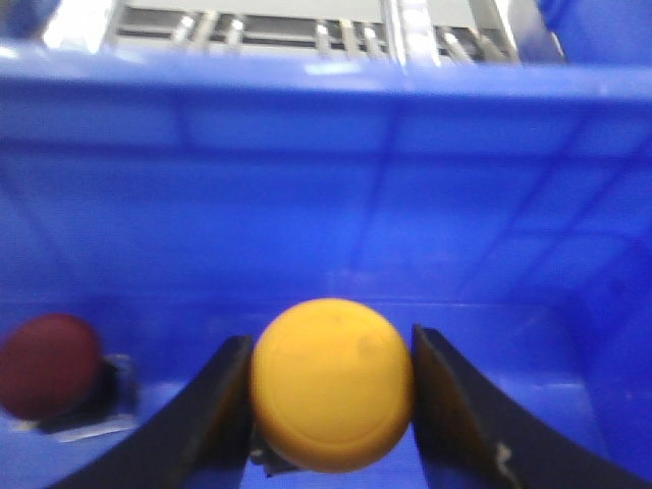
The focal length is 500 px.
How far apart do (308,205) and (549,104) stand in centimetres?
9.1

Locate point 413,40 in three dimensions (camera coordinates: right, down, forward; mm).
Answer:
(76, -178, 462)

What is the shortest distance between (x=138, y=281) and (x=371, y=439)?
0.589ft

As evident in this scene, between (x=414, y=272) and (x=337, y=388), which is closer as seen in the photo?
(x=337, y=388)

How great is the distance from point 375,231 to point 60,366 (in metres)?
0.128

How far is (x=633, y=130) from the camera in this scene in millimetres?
167

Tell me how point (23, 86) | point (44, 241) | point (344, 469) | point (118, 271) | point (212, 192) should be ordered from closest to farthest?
point (344, 469) < point (23, 86) < point (212, 192) < point (44, 241) < point (118, 271)

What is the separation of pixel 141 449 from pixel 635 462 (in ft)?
0.756

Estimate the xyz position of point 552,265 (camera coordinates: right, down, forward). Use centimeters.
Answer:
(10.6, 1.5, 24.0)

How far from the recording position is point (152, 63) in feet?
0.482

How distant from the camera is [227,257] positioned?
0.226 meters

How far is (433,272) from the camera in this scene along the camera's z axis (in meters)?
0.243

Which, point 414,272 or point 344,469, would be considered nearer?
point 344,469

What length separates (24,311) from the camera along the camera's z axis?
0.255m

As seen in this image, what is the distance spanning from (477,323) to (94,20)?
38.8 centimetres

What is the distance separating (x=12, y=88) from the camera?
145mm

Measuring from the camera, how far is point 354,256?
228 millimetres

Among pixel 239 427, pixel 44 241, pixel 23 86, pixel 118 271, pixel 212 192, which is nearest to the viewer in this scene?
pixel 239 427

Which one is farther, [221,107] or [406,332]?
[406,332]

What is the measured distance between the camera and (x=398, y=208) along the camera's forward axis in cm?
19.8

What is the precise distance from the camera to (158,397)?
241mm

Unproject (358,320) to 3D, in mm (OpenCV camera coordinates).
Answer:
(6, 19, 108)

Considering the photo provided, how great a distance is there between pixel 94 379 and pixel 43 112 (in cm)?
9.5
